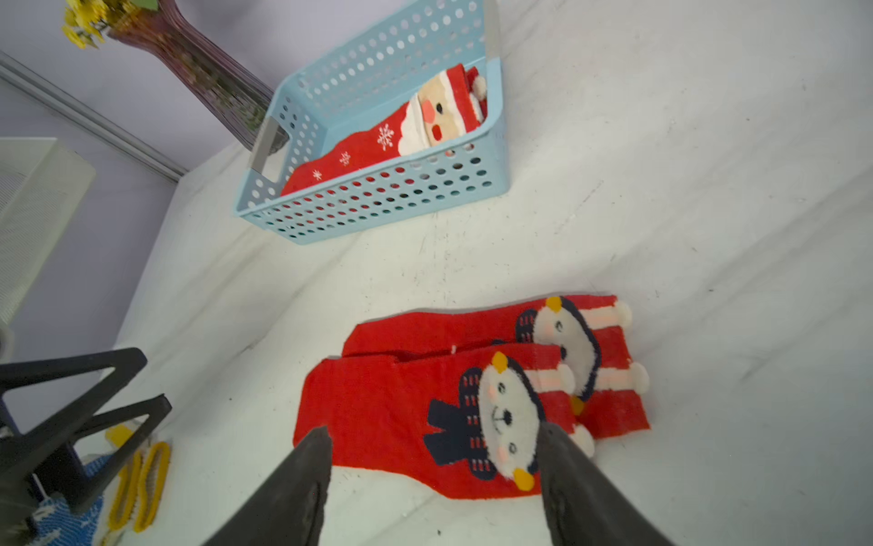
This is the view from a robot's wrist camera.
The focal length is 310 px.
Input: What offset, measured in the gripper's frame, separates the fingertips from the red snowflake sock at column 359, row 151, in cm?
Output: left by 8.0 centimeters, up by 4.4 centimeters, forward by 28.6 centimeters
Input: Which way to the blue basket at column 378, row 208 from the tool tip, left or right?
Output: left
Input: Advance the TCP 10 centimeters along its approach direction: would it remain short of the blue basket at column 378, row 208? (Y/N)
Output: Y
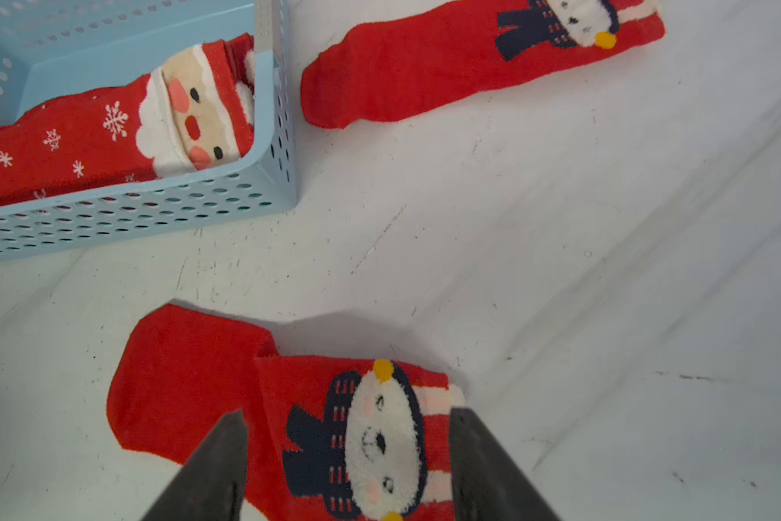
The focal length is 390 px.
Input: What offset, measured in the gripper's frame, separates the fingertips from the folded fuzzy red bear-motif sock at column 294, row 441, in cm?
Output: left by 2.6 centimeters, down by 9.9 centimeters, forward by 6.6 centimeters
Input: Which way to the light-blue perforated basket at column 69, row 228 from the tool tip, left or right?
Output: left
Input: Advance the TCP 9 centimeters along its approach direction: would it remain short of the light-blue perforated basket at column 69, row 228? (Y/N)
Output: Y
